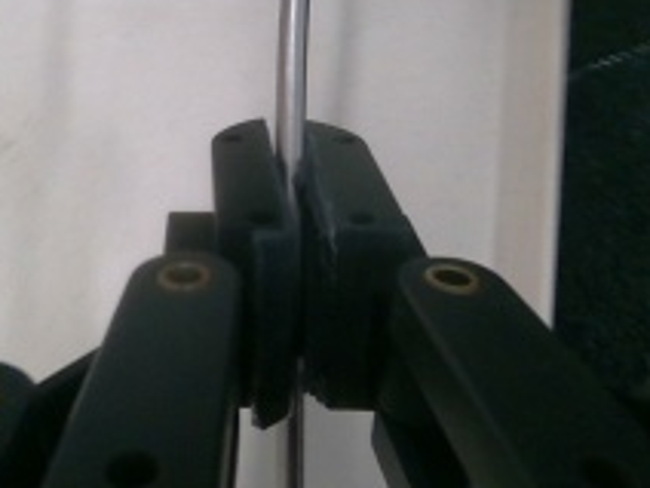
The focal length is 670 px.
Q1. From where the camera is, is the surface at <326, 274> the more distant one compared to the surface at <139, 81>? Return JSON.
A1. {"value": false}

Q2. How much farther away does the surface at <449, 225> sit than the surface at <96, 339>? Report lengths in inches. Return JSON.
A2. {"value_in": 1.0}

Q3. Guess how far the surface at <406, 176> is from the lens. Report lengths in inches. Return JSON.
A3. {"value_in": 6.9}

Q4. Is it more than 1.1 in from the camera to the surface at <127, 443>? Return JSON.
A4. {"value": true}

Q5. Estimate, in the real 3D scene, the distance from the surface at <139, 81> to the surface at <96, 339>. Report lengths in inches. Return JSON.
A5. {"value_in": 2.5}

Q6. Check whether the distance from the camera to the surface at <170, 311> exceeds 4.7 in. Return JSON.
A6. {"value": false}

